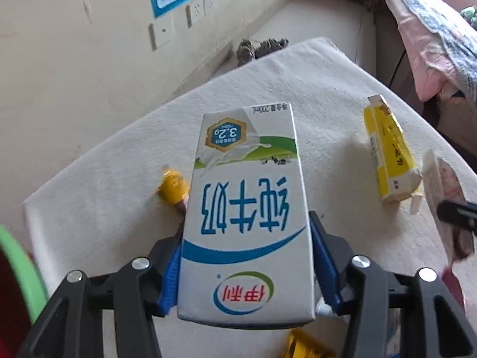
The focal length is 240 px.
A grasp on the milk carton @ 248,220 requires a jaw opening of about 2 inches.
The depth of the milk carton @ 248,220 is 4 inches.
